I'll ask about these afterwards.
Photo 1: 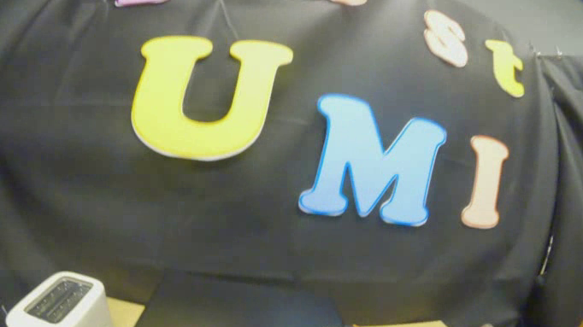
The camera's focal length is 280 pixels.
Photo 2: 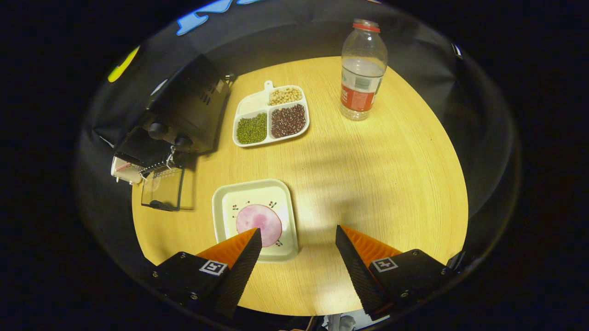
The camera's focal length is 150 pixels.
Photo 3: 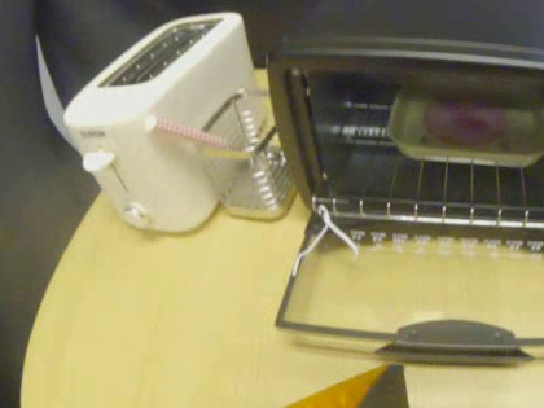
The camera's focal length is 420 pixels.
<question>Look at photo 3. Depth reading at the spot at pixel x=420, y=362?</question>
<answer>Maybe 11.2 in.</answer>
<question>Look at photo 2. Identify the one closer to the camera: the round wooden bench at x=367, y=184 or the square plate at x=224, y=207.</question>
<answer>The round wooden bench, it seems.</answer>
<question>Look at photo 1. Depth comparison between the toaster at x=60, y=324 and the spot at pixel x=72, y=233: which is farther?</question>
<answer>It's the spot at pixel x=72, y=233.</answer>
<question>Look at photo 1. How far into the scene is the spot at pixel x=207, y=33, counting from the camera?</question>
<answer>That's 23.7 in.</answer>
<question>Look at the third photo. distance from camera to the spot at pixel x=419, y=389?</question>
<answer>The spot at pixel x=419, y=389 sits about 10.6 in away.</answer>
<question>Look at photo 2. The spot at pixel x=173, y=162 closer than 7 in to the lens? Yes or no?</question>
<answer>no</answer>
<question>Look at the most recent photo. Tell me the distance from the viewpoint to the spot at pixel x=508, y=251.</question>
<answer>The spot at pixel x=508, y=251 sits about 12.6 in away.</answer>
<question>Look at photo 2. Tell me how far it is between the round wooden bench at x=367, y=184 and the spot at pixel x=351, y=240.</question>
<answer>Looks like 4.9 in.</answer>
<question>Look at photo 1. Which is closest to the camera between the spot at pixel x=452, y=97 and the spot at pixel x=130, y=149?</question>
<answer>The spot at pixel x=130, y=149 is in front.</answer>
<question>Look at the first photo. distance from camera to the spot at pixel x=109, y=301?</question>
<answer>Close to 20.8 in.</answer>
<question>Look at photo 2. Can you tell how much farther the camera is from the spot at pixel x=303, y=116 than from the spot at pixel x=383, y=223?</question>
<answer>Close to 2.7 in.</answer>
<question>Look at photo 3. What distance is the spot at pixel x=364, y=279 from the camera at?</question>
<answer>Depth: 13.8 in.</answer>
